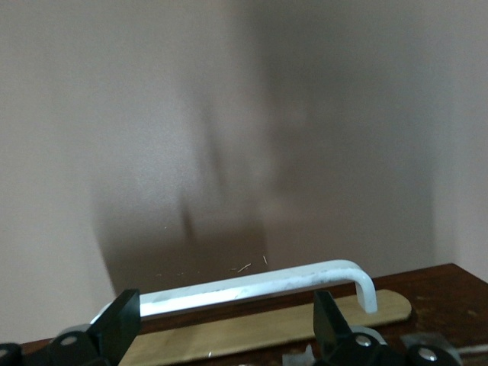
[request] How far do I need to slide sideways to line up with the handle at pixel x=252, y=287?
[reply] right 1.4 centimeters
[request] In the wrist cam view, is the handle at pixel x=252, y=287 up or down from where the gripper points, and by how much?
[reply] up 0.5 centimeters
